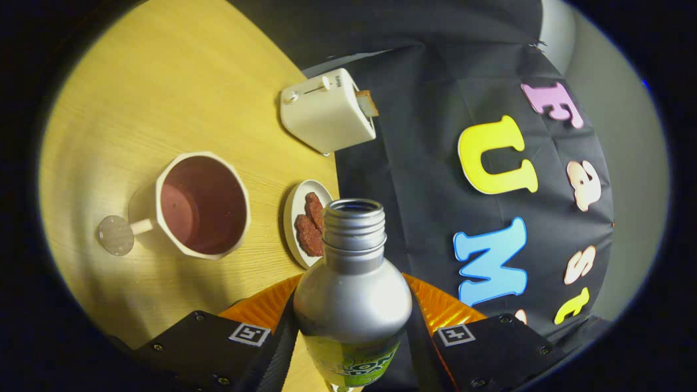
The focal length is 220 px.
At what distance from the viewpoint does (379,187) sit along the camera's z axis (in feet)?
2.294

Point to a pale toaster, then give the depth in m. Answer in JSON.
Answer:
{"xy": [326, 111], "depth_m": 0.379}

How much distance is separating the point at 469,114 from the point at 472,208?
1.328 ft

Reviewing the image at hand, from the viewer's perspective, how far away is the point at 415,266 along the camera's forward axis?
62.9 centimetres

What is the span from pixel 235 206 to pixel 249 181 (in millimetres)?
168

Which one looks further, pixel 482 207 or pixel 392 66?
pixel 392 66

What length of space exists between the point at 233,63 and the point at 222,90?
10.4cm

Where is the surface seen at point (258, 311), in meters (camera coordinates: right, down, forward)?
(-0.048, 0.069, 0.091)

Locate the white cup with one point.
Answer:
[202,206]

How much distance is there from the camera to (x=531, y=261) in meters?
0.525

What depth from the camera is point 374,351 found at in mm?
87

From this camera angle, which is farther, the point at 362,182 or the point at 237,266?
the point at 362,182

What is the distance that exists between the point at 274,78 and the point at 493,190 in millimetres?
763

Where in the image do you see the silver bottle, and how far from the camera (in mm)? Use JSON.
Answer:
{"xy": [352, 295], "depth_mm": 89}

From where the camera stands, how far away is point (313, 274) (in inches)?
4.08

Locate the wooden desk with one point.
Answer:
(179, 86)

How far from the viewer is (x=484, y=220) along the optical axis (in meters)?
0.598

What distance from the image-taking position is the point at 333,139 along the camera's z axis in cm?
49.2

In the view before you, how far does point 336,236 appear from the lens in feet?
0.297

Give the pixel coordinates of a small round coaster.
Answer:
(116, 235)

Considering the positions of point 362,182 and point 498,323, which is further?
point 362,182

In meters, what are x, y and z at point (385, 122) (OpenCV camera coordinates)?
(0.134, -0.306, 0.736)
